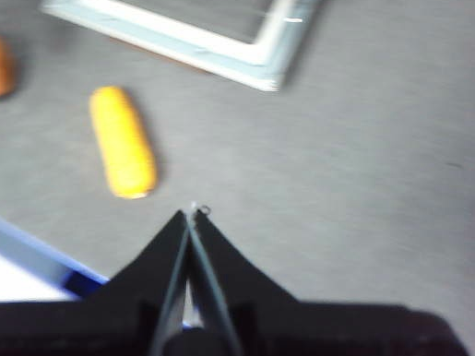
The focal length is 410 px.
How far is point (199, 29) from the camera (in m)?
0.51
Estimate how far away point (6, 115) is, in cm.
51.7
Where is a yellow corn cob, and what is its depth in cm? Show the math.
Pixel: (129, 161)
Edges: (109, 87), (137, 197)
Size in pixels = √((137 - 109)² + (197 - 87)²) = 114 px
Real size ≈ 13.0 cm
Depth = focal length · real size / size in pixels = 410 · 13.0 / 114 = 46.8 cm
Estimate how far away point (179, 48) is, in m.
0.46
